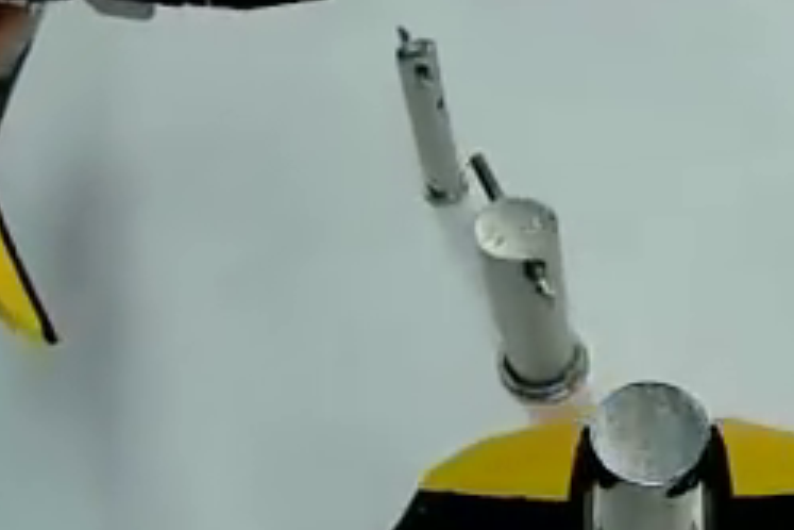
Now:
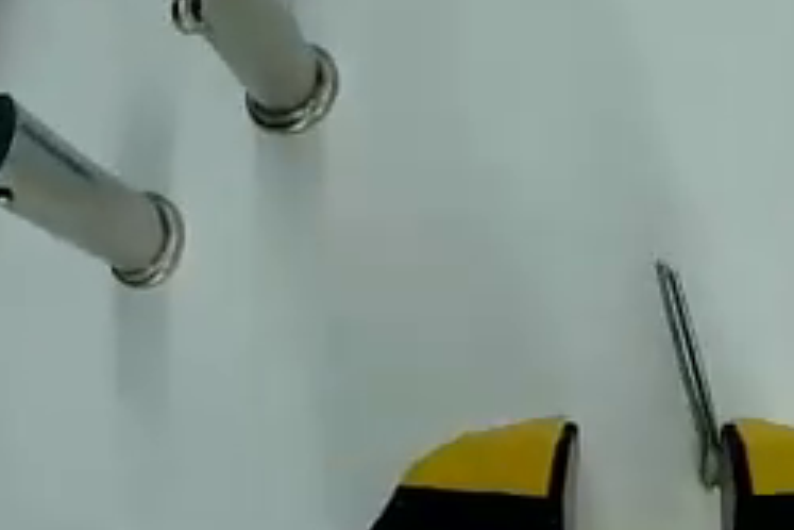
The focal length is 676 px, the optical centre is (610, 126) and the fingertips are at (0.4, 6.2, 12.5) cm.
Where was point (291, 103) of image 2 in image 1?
[555, 375]
